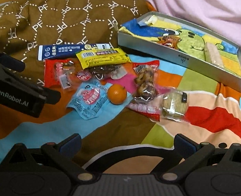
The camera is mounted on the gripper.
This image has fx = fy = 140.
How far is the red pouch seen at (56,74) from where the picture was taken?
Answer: 26.9 cm.
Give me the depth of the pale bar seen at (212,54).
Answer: 28.3 cm.
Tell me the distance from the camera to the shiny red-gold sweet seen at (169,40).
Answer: 34.3 cm.
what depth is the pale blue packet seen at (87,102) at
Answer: 23.8 cm.
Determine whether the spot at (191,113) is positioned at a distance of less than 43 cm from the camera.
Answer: Yes.
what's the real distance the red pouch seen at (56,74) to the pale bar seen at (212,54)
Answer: 35.2 cm.
